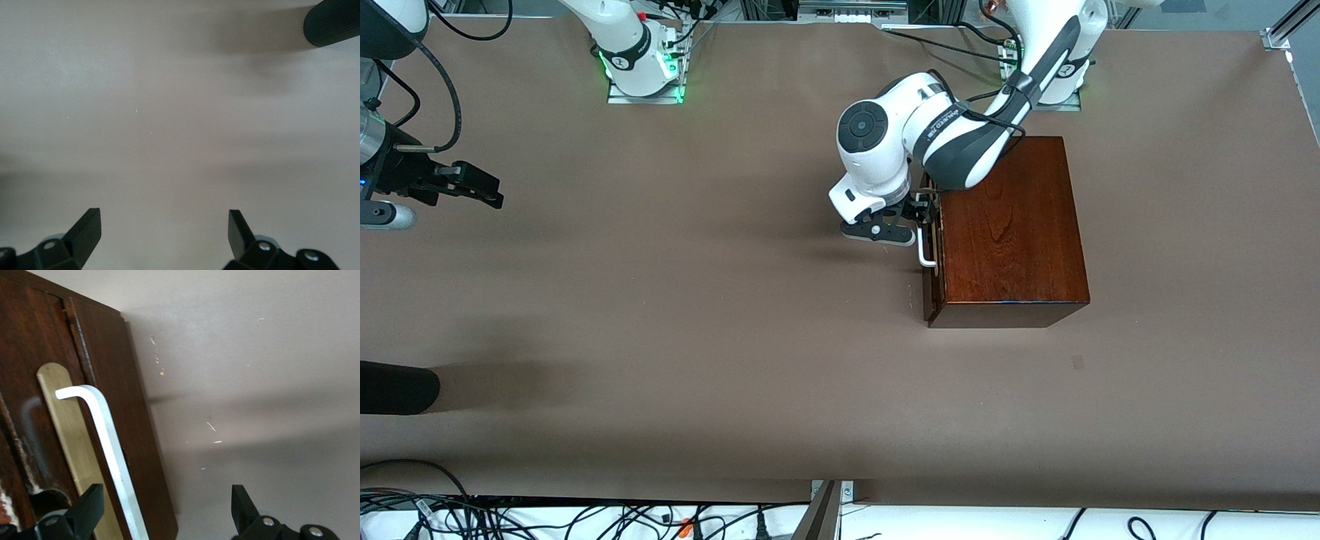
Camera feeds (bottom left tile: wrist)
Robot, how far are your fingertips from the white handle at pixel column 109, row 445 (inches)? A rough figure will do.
2

